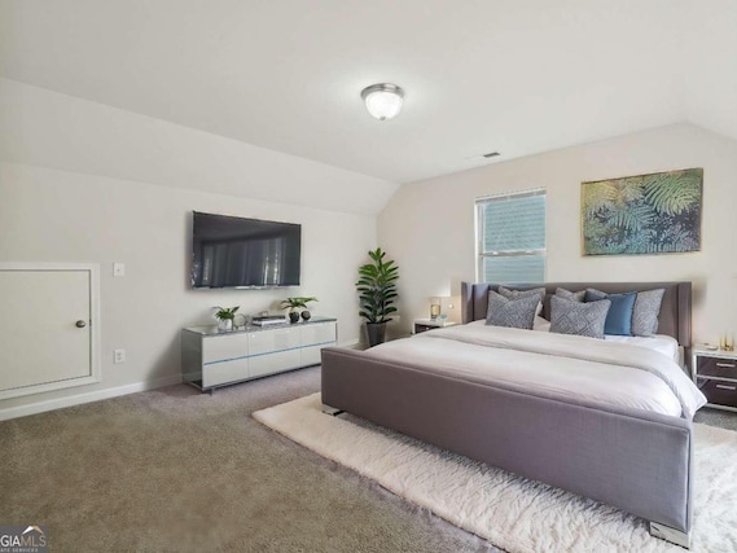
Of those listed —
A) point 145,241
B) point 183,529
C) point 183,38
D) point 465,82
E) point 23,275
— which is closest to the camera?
point 183,529

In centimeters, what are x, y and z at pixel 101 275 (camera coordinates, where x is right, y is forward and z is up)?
(-249, 356, 1)

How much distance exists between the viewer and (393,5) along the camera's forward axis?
1.83 metres

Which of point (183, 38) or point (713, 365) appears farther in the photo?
point (713, 365)

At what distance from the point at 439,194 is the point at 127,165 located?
365cm

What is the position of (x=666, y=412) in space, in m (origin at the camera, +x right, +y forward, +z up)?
(1.49, 1.81, -0.68)

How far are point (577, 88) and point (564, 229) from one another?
1774mm

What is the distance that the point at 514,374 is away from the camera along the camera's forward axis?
218cm

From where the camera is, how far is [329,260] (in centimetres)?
548

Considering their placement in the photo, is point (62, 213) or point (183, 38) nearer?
point (183, 38)

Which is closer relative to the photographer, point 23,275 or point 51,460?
point 51,460

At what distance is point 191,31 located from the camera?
6.72 ft

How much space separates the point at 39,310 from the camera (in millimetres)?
3252

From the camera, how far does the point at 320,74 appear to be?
248 cm

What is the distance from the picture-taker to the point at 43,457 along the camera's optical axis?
95.7 inches

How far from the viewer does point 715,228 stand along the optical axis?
3.20 m

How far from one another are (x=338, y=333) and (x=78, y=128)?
3.77m

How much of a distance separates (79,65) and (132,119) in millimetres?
776

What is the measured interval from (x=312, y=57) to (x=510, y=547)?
275 centimetres

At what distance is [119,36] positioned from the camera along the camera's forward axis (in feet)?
6.83

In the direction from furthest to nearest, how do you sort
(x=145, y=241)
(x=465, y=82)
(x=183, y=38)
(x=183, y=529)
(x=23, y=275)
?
(x=145, y=241) → (x=23, y=275) → (x=465, y=82) → (x=183, y=38) → (x=183, y=529)

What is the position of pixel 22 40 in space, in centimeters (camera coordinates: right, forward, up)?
(-191, 212, 131)

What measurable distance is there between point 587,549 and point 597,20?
2525mm
